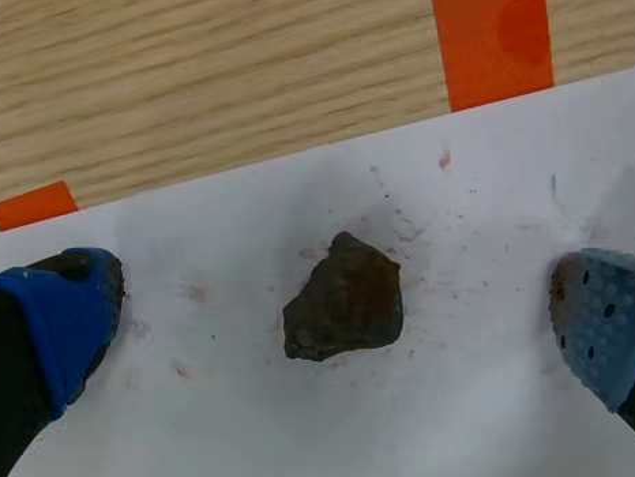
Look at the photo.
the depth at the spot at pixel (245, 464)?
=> About 0.14 metres
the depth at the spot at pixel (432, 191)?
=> About 0.12 metres
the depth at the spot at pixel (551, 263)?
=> About 0.12 metres
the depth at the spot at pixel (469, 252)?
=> About 0.12 metres
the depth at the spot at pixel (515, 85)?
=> About 0.11 metres
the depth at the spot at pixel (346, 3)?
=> About 0.10 metres
